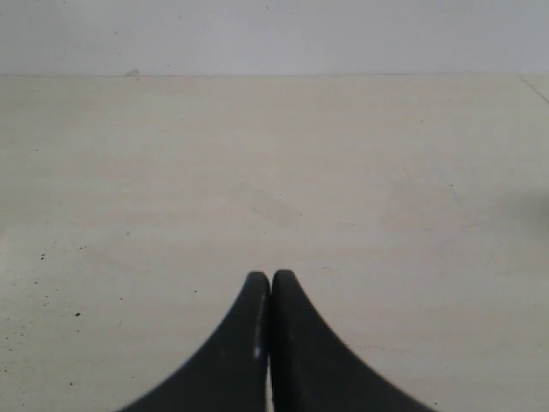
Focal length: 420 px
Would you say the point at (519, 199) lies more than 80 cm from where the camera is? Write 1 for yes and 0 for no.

0

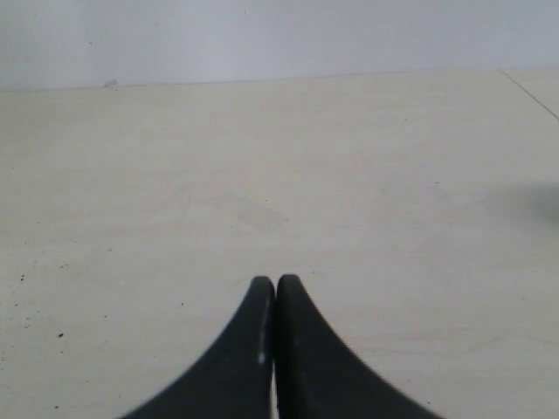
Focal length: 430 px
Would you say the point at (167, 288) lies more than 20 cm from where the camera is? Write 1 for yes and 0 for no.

1

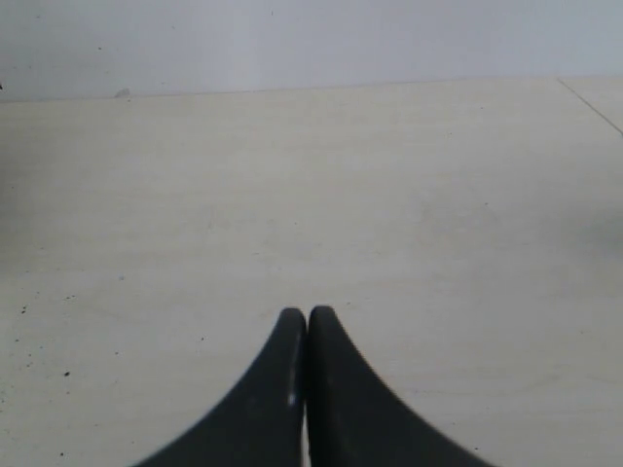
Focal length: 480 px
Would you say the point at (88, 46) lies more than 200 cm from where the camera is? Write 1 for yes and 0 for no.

0

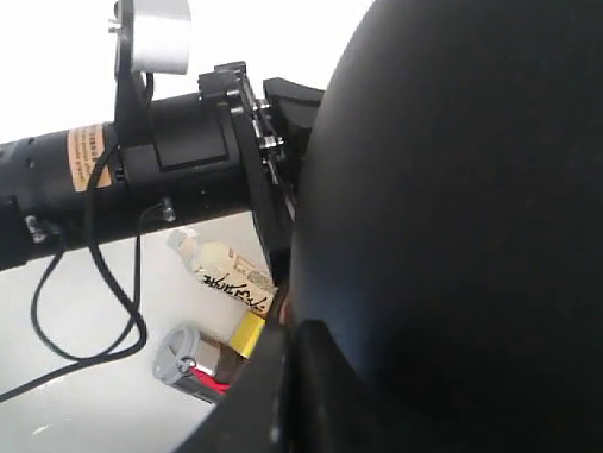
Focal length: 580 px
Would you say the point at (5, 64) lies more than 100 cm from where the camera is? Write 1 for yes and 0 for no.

0

